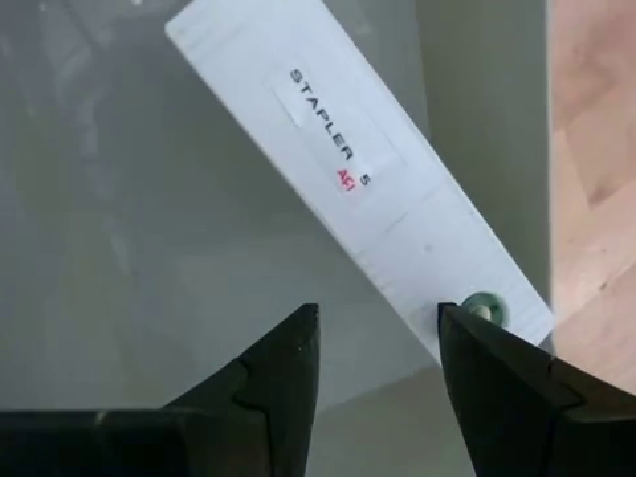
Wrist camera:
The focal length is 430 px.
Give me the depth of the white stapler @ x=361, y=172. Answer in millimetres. Roughly 103 millimetres from the viewpoint.
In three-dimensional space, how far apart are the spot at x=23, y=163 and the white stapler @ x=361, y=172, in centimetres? Approximately 9.7 centimetres.
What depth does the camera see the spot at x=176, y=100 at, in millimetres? Maybe 132 millimetres.
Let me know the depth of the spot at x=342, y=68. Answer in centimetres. The depth is 9.7 centimetres.
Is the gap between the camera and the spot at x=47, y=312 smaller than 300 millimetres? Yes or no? yes
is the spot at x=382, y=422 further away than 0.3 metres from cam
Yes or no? no
